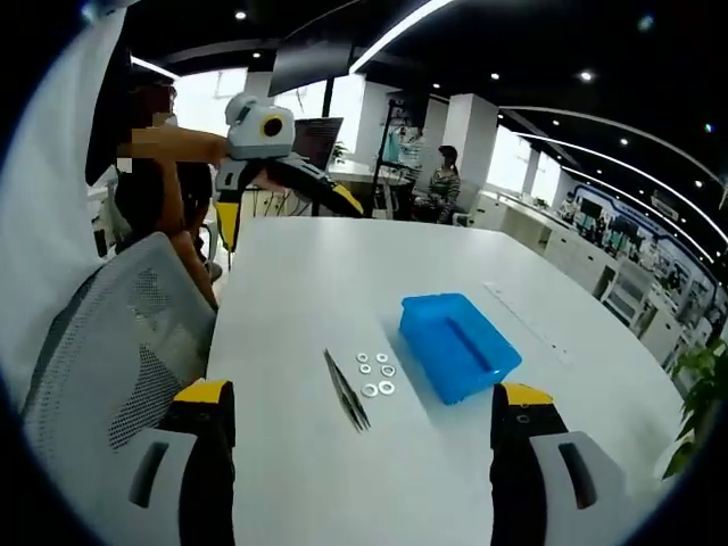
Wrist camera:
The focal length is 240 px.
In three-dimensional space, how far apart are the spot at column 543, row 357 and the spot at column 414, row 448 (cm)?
31.3 centimeters
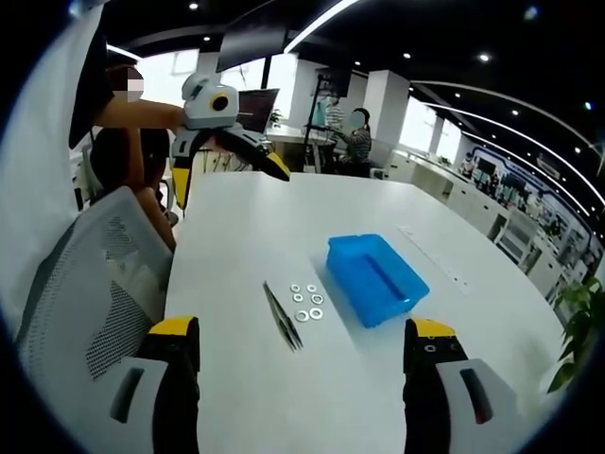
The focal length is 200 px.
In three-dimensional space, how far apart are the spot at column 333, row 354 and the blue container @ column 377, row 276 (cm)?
18.6 centimeters
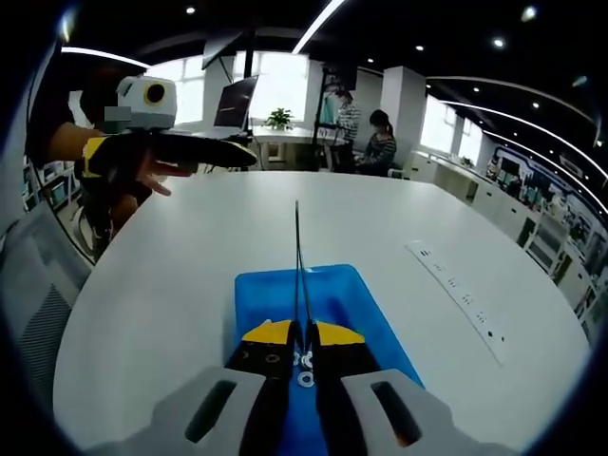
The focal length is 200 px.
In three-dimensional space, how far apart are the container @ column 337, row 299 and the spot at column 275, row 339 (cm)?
14.3 centimeters
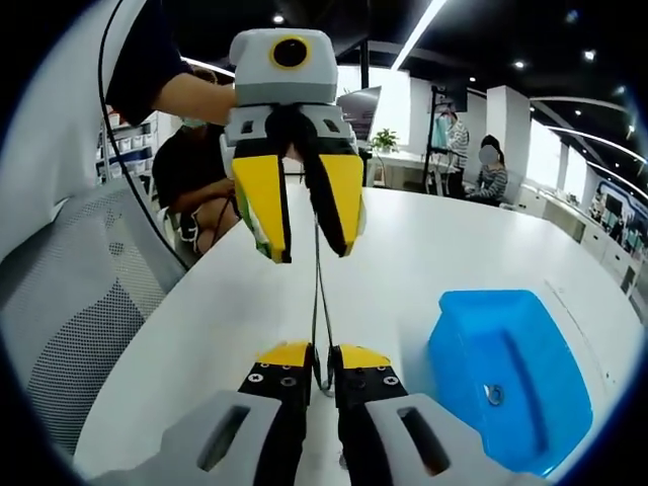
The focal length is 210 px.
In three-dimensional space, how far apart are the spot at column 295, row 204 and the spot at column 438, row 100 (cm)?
174.9 centimeters
